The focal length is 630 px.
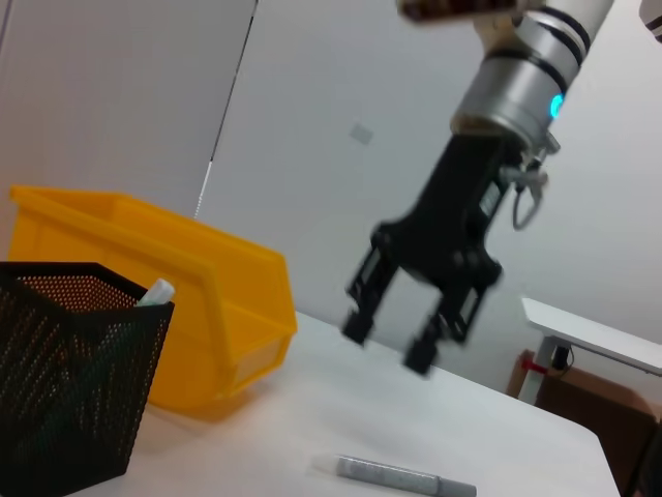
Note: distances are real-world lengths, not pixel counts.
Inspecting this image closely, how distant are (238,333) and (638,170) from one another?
2.201 meters

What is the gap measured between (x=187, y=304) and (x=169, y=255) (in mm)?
37

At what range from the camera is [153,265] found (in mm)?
450

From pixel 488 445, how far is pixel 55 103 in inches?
20.19

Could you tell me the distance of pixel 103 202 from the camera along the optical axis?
58.3cm

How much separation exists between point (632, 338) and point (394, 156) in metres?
1.698

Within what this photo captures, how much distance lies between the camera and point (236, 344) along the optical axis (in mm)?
554

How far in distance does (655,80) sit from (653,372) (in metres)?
1.127

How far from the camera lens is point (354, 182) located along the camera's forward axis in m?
0.852

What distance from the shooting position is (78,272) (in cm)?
38.1

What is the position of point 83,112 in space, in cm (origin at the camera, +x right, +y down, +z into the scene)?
(-23.4, -13.5, 61.8)

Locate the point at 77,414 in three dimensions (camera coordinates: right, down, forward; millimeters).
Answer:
(-125, 83, 322)

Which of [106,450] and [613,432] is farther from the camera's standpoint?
[613,432]

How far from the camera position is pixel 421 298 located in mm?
842

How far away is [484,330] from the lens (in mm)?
2536

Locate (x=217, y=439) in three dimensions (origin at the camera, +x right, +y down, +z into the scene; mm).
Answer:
(-75, 133, 447)

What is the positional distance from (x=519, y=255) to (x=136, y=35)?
2.065 metres

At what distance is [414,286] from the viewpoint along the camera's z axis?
2.759 feet

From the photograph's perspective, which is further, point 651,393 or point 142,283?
point 651,393

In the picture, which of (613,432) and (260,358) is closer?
(260,358)

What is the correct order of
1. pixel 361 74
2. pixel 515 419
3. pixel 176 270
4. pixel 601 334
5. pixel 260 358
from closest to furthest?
1. pixel 176 270
2. pixel 260 358
3. pixel 515 419
4. pixel 361 74
5. pixel 601 334

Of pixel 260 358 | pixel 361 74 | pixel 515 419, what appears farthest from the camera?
pixel 361 74

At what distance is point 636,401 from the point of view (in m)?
2.284
